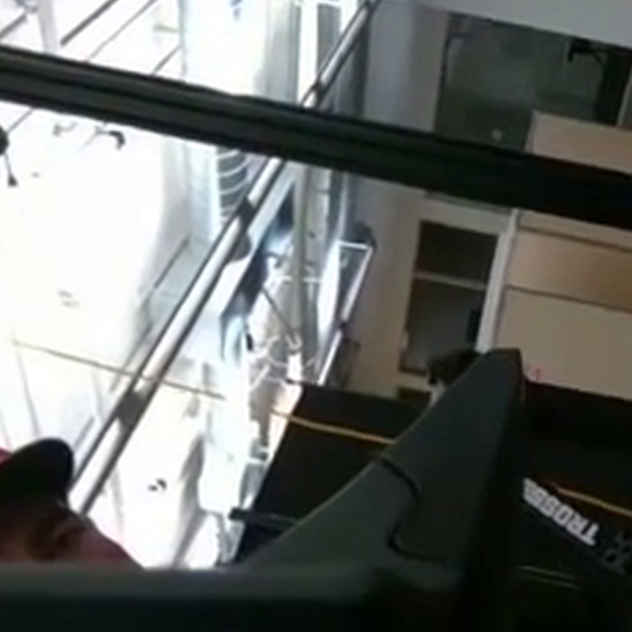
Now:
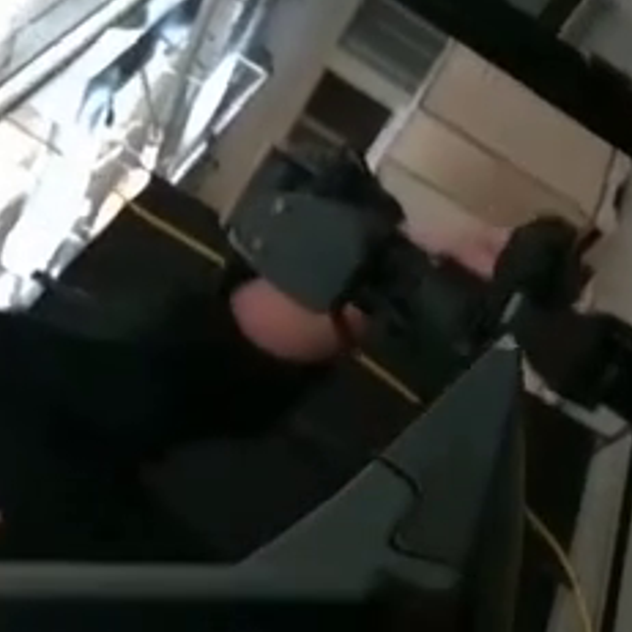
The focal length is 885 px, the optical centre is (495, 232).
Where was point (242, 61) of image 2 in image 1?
[345, 246]
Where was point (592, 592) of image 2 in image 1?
out of view
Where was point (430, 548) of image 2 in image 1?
on the gripper
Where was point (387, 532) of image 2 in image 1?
on the gripper
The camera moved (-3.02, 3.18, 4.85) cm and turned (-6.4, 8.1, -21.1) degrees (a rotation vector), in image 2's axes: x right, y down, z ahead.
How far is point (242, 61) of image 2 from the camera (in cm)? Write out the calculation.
Match in image 1: (345, 246)
Lens distortion: small
Without the rotation = (345, 246) rotated by (6.4, -8.1, 21.1) degrees = (237, 67)
Disparity in y = 67 − 61 = 6 px, too small to triangulate
Depth ≈ 466.1 cm
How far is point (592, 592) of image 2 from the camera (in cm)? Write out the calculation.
Match in image 1: out of view, so can't triangulate
Depth ≈ 228.3 cm
